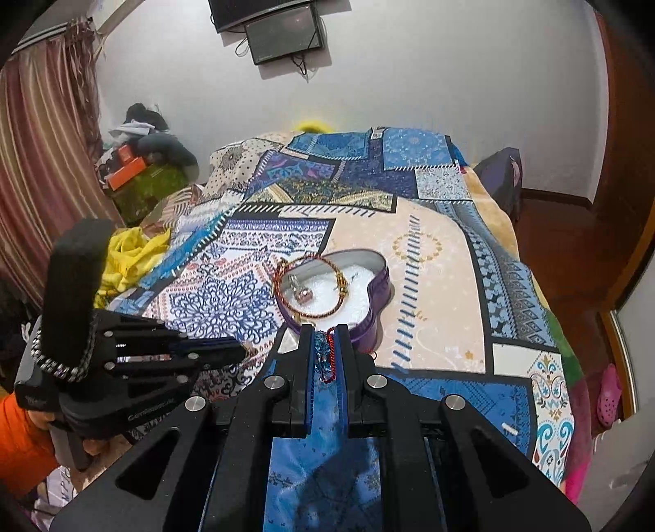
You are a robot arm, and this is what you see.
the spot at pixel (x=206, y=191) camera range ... 679 millimetres
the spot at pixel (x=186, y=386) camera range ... 124 millimetres
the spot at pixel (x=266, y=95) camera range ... 1208 millimetres
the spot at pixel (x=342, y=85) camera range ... 1105 millimetres
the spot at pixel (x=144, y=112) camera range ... 1259 millimetres
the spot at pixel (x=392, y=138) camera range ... 654 millimetres
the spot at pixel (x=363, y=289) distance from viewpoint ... 208 millimetres
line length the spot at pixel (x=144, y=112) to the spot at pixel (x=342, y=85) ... 1434 millimetres
